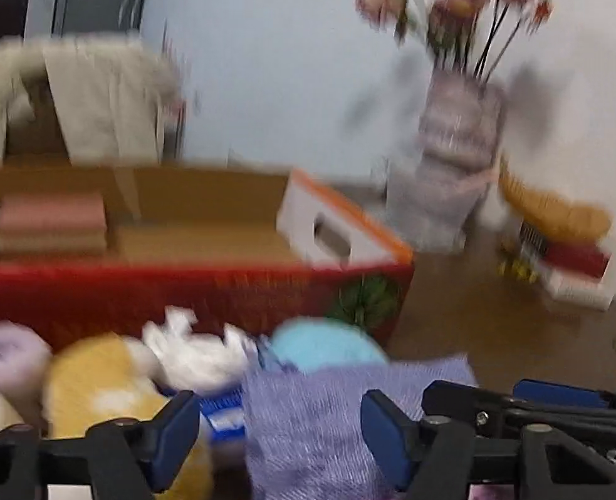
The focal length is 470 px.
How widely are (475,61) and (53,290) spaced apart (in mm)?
736

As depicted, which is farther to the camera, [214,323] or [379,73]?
[379,73]

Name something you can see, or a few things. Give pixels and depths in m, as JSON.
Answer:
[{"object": "box", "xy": [158, 294], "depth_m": 0.247}]

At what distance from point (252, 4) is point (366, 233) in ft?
4.534

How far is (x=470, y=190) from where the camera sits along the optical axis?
1.932 feet

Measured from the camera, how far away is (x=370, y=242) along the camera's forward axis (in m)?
0.374

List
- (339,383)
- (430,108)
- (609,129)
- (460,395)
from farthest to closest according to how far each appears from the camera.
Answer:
(430,108), (609,129), (339,383), (460,395)

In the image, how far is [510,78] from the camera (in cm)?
72.1

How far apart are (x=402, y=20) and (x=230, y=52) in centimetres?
109.1

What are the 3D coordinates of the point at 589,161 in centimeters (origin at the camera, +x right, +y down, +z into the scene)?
(43.4, -14.3, 61.7)

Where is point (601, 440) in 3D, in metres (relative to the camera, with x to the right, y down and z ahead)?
(0.089, 0.055, 0.111)

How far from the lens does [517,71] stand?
2.320 feet

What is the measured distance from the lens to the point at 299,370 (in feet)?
0.750

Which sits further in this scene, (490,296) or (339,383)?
(490,296)

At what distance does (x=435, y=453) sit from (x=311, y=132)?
1.191 m

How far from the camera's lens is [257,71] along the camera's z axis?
1.446 meters

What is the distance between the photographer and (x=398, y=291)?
1.072ft

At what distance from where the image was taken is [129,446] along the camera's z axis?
91 millimetres
